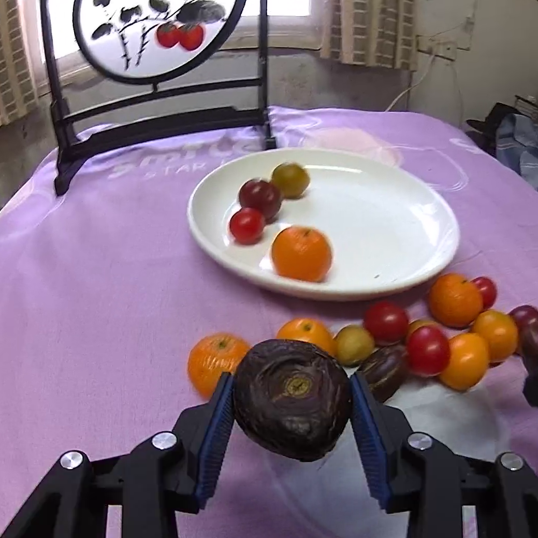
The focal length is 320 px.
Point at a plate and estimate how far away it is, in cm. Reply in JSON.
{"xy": [392, 231], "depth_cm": 30.1}
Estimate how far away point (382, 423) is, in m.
0.087
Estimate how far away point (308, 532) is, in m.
0.134
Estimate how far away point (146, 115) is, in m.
0.894
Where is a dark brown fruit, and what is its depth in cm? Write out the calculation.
Pixel: (291, 390)
Endpoints: (237, 368), (344, 426)
Size in pixels = √((344 - 237)² + (426 - 368)²) = 122 px
Actual size ≈ 4.3 cm
Depth = focal length × actual size / size in pixels = 320 × 4.3 / 122 = 11.3 cm
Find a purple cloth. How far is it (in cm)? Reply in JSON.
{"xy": [63, 332], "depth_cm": 21.0}
